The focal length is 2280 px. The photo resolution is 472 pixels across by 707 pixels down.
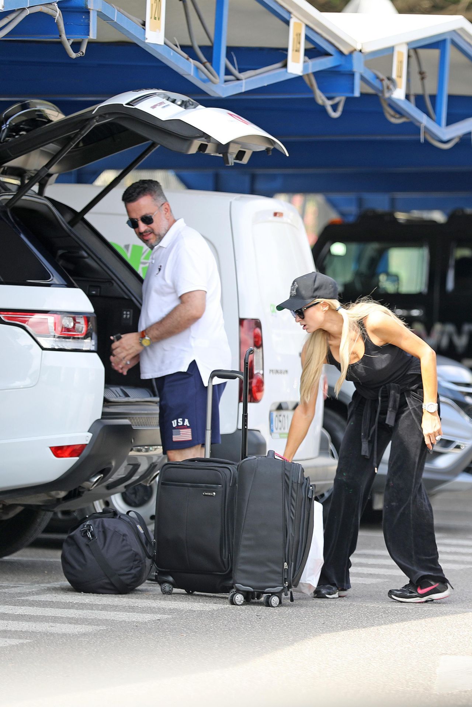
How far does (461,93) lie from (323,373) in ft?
32.8

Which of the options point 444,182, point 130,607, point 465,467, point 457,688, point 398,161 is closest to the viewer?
point 457,688

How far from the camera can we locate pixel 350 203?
44094mm

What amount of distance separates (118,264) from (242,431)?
2391mm

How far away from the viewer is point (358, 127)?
2448cm

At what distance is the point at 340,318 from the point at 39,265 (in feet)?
5.07

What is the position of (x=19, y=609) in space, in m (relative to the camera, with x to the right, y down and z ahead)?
(-1.00, 1.19, 10.61)

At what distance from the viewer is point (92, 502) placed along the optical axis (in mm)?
12375

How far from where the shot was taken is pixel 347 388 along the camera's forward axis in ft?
60.4

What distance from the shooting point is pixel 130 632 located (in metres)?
9.60

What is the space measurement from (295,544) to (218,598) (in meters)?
0.79

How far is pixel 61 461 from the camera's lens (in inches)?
442

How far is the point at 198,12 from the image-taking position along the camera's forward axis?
1562 cm

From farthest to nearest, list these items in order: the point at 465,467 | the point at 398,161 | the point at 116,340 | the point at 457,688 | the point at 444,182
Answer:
the point at 444,182, the point at 398,161, the point at 465,467, the point at 116,340, the point at 457,688

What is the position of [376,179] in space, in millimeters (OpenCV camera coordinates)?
(2108, -2616, 34219)

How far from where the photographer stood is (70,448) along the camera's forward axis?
1124cm

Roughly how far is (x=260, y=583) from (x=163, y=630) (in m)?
1.26

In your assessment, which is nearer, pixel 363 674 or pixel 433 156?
pixel 363 674

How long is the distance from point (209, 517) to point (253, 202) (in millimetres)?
3674

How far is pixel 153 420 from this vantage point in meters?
12.8

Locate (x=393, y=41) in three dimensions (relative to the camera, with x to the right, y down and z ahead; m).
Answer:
(1.30, -2.59, 18.92)

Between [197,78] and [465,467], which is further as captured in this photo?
[465,467]

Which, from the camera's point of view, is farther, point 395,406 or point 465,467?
point 465,467
